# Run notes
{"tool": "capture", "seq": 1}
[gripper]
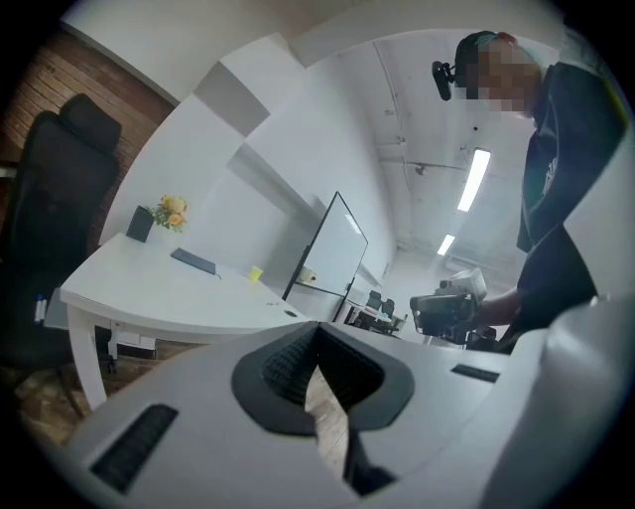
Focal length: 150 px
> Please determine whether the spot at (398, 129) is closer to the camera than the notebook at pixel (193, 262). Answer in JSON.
{"result": false}
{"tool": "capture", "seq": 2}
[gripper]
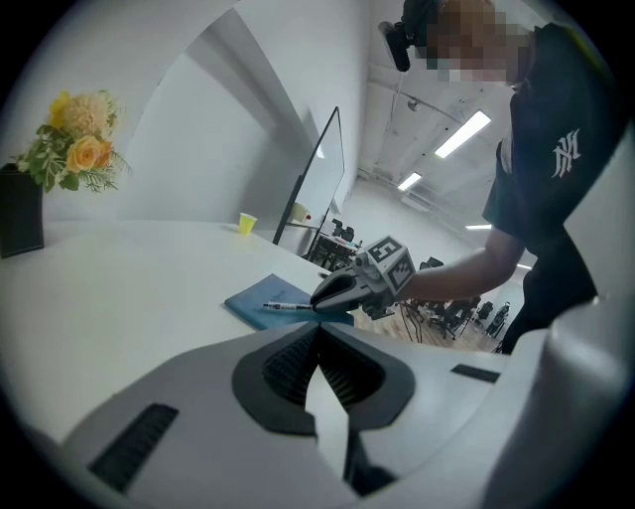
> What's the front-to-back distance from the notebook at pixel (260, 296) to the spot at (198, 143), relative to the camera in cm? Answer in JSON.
{"result_cm": 19}
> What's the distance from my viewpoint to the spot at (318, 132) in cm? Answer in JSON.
{"result_cm": 104}
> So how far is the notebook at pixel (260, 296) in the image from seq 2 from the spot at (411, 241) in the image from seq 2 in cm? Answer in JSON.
{"result_cm": 577}
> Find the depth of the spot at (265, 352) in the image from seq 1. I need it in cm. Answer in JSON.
{"result_cm": 6}
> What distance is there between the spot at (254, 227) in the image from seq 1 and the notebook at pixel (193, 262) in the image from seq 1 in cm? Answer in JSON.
{"result_cm": 60}
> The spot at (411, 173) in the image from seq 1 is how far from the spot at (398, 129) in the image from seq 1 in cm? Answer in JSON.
{"result_cm": 108}
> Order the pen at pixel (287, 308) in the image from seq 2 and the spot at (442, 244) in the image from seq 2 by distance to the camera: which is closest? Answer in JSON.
{"result": "pen at pixel (287, 308) in the image from seq 2"}
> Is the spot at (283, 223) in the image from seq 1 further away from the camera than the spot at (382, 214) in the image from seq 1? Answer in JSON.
{"result": false}
